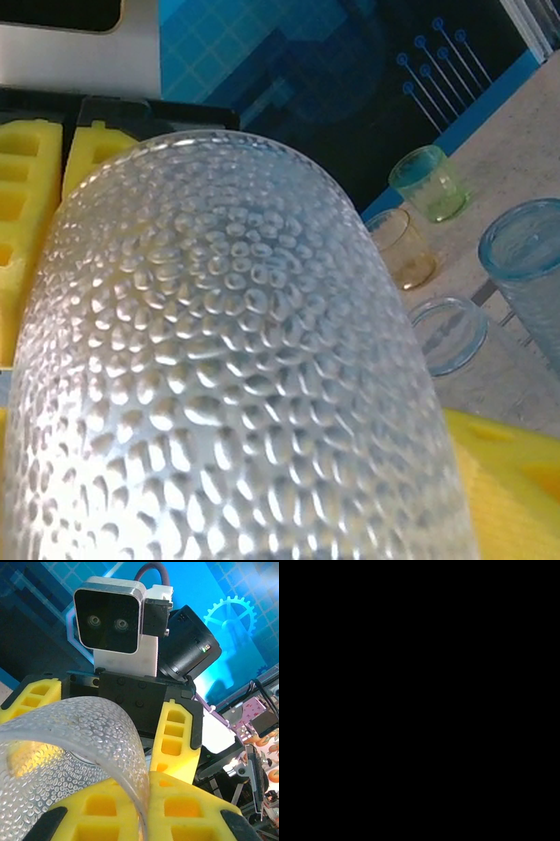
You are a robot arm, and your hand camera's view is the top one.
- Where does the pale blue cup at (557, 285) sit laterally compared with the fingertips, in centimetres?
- Right 20.4 centimetres.
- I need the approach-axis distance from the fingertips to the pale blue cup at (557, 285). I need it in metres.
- 0.202 metres.
